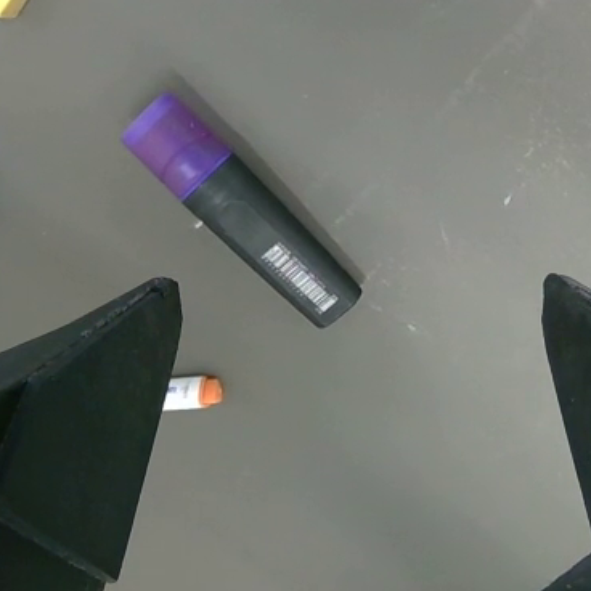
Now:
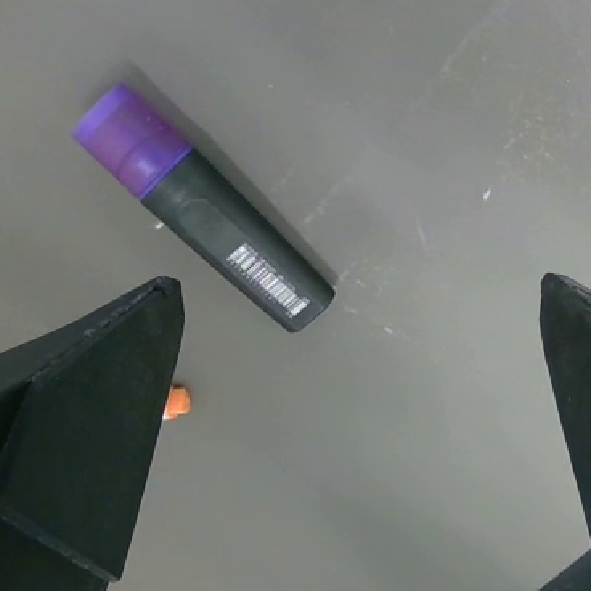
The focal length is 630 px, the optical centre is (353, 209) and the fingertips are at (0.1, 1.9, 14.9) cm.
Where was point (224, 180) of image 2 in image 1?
[260, 183]
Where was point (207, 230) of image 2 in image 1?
[244, 230]
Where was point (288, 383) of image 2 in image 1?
[315, 376]
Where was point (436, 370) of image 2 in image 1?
[455, 366]
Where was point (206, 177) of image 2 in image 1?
[244, 180]
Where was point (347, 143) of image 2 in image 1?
[376, 150]
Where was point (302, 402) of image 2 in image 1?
[328, 394]
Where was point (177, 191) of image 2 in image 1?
[217, 193]
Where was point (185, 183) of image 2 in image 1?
[224, 186]
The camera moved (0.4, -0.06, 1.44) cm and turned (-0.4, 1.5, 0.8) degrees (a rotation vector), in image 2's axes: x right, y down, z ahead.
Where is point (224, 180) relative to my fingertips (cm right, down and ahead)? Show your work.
Same point in image 1: (260, 183)
Lens distortion: small
Without the rotation = (260, 183) rotated by (0.4, -1.5, -0.8) degrees = (243, 180)
Parallax in x = 243 - 224 = 19 px
Pixels from centre = 243 - 353 = -110 px
Depth = (focal length * move right - pixels from centre * move ahead) / parallax = (630 * 0.4 - (-110) * 1.44) / 19 = (252 - (-158.4)) / 19 = 410.4 / 19 = 21.6 cm
Right of the camera = (x - centre x) * depth / focal length = (224 - 353) * 21.6 / 630 = -4.4 cm
Down from the camera = (y - centre y) * depth / focal length = (180 - 209) * 21.6 / 630 = -1.0 cm
Offset = (right, down, depth) - fingertips = (-4.4, -1.0, 21.6) - (0.1, 1.9, 14.9) = (-4.5, -2.9, 6.7) cm
Between the fingers? no
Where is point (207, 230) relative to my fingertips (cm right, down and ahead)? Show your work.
Same point in image 1: (244, 230)
Lens distortion: small
Without the rotation = (244, 230) rotated by (0.4, -1.5, -0.8) degrees = (227, 227)
Parallax in x = 227 - 207 = 20 px
Pixels from centre = 227 - 353 = -126 px
Depth = (focal length * move right - pixels from centre * move ahead) / parallax = (630 * 0.4 - (-126) * 1.44) / 20 = (252 - (-181.44)) / 20 = 433.44 / 20 = 21.7 cm
Right of the camera = (x - centre x) * depth / focal length = (207 - 353) * 21.7 / 630 = -5.0 cm
Down from the camera = (y - centre y) * depth / focal length = (230 - 209) * 21.7 / 630 = 0.7 cm
Offset = (right, down, depth) - fingertips = (-5.0, 0.7, 21.7) - (0.1, 1.9, 14.9) = (-5.1, -1.2, 6.8) cm
Between the fingers? no
